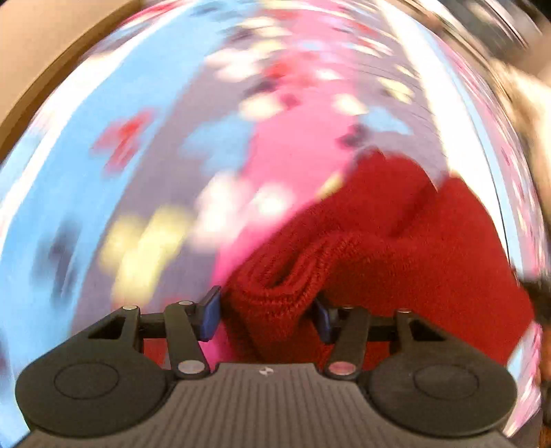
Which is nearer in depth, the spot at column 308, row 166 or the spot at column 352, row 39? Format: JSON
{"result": "spot at column 308, row 166"}
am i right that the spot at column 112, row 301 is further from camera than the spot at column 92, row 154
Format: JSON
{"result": false}
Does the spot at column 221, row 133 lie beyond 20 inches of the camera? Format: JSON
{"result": false}
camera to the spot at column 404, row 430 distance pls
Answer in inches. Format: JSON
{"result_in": 1.4}
